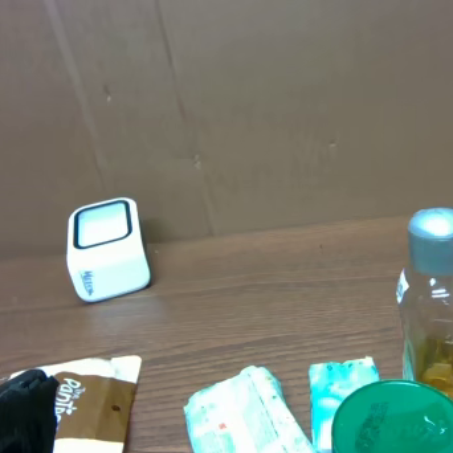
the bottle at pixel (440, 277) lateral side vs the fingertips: right
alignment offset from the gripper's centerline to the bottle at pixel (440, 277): right: 7.8 centimetres and down: 3.6 centimetres
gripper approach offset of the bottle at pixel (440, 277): 11.4 centimetres
